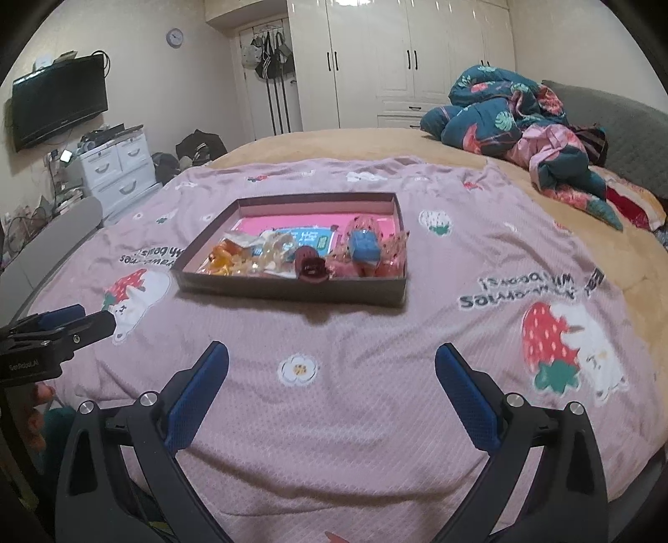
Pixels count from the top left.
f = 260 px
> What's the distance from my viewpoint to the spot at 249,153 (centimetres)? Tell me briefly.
It's roughly 111.7 cm from the lens.
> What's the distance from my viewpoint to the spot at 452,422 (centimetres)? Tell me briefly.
It's roughly 15.3 cm from the lens.
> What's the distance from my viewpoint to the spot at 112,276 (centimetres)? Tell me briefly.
It's roughly 35.8 cm from the lens.
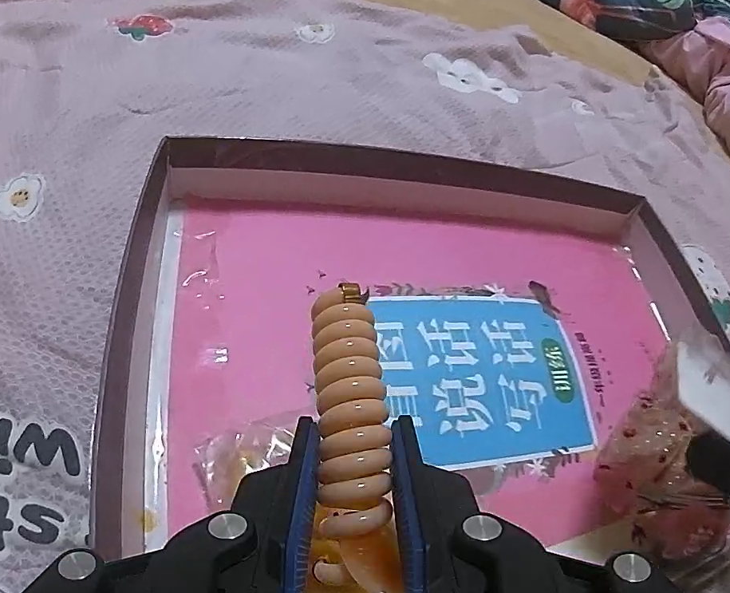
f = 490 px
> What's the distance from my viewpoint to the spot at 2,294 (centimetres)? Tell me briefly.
It's roughly 17.0 cm from the lens.
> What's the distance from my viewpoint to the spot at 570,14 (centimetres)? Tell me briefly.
It's roughly 86.4 cm from the lens.
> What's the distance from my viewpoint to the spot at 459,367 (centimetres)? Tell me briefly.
It's roughly 21.2 cm from the lens.
